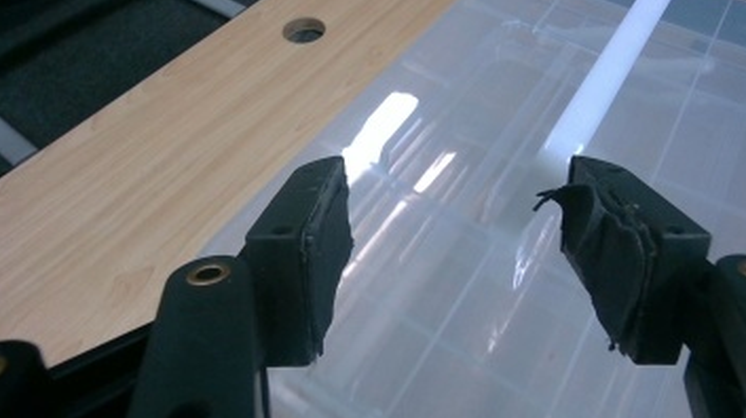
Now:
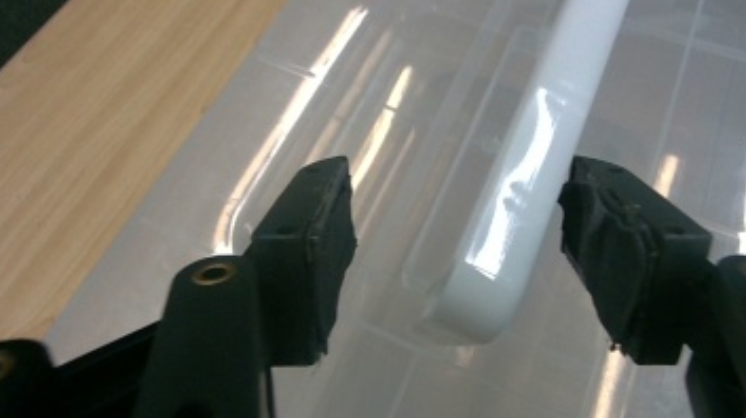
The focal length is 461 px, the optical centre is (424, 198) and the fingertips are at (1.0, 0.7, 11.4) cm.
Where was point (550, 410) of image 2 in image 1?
[551, 406]
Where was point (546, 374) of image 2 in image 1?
[549, 374]
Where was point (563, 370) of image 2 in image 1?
[565, 372]
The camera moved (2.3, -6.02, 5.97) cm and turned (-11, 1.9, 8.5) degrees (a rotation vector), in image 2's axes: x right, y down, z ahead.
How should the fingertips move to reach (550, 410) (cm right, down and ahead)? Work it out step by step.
In image 1: (551, 406)
Lens distortion: small
With the camera's turn undone = (551, 406) rotated by (11, -1.9, -8.5) degrees = (549, 288)
Parallax in y = 288 - 410 = -122 px
Pixels from centre = 288 - 198 = 90 px
Depth = (focal length * move down - pixels from centre * move ahead) / parallax = (461 * (-6.02) - 90 * 5.97) / (-122) = (-2775.22 - 537.3) / (-122) = -3312.52 / (-122) = 27.2 cm
Right of the camera = (x - centre x) * depth / focal length = (550 - 424) * 27.2 / 461 = 7.4 cm
Down from the camera = (y - centre y) * depth / focal length = (410 - 198) * 27.2 / 461 = 12.5 cm
Offset = (right, down, depth) - fingertips = (7.4, 12.5, 27.2) - (1.0, 0.7, 11.4) = (6.4, 11.8, 15.8) cm
Is that point where the fingertips would close? no
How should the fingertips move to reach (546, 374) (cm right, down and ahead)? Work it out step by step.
In image 1: (549, 374)
Lens distortion: small
With the camera's turn undone = (549, 374) rotated by (11, -1.9, -8.5) degrees = (544, 260)
Parallax in y = 260 - 374 = -114 px
Pixels from centre = 260 - 198 = 62 px
Depth = (focal length * move down - pixels from centre * move ahead) / parallax = (461 * (-6.02) - 62 * 5.97) / (-114) = (-2775.22 - 370.14) / (-114) = -3145.36 / (-114) = 27.6 cm
Right of the camera = (x - centre x) * depth / focal length = (546 - 424) * 27.6 / 461 = 7.3 cm
Down from the camera = (y - centre y) * depth / focal length = (374 - 198) * 27.6 / 461 = 10.5 cm
Offset = (right, down, depth) - fingertips = (7.3, 10.5, 27.6) - (1.0, 0.7, 11.4) = (6.3, 9.8, 16.2) cm
Is that point where the fingertips would close? no
